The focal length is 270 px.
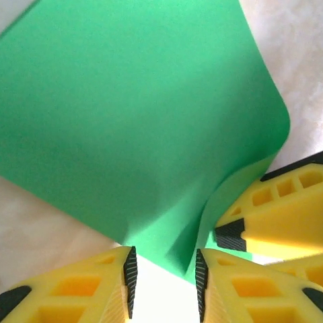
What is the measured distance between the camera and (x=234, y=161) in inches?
5.05

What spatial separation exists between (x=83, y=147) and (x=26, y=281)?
1.52 inches

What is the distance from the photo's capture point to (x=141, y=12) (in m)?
0.079

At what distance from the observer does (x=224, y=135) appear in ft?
0.388

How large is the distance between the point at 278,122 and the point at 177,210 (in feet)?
0.251

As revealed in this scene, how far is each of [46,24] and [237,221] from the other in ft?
0.353

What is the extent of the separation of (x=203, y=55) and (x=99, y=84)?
0.043 metres

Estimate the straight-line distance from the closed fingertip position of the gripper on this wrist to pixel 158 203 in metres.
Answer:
0.022

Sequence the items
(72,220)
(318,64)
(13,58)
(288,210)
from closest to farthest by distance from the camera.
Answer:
1. (13,58)
2. (72,220)
3. (288,210)
4. (318,64)

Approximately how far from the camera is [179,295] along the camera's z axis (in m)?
0.133

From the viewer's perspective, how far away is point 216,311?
0.064 metres

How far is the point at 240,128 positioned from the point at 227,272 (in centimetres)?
7.2

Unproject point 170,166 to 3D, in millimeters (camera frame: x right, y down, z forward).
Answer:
(4, 2, 104)

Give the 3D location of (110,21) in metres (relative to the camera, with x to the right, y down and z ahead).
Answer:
(-0.014, -0.039, 0.075)

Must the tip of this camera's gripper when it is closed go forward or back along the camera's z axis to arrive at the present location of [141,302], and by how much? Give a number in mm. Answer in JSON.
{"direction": "forward", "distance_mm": 23}

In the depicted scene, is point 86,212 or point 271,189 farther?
point 271,189

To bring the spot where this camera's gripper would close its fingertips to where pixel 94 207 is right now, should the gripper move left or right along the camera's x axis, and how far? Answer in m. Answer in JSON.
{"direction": "left", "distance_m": 0.024}

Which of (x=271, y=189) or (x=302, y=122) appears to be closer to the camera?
(x=271, y=189)

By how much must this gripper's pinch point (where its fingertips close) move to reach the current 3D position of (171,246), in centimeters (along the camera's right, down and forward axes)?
(0.3, 0.3, 2.5)

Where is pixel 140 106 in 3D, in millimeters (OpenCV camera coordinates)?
(-7, -18, 88)

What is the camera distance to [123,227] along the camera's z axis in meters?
0.098

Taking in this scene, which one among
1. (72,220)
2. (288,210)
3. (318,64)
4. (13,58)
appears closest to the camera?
(13,58)

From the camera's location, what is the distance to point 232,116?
4.64 inches

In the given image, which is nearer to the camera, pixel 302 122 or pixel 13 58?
pixel 13 58

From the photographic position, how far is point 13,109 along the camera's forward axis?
66 mm

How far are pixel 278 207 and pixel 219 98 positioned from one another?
55mm

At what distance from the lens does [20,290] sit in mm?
63
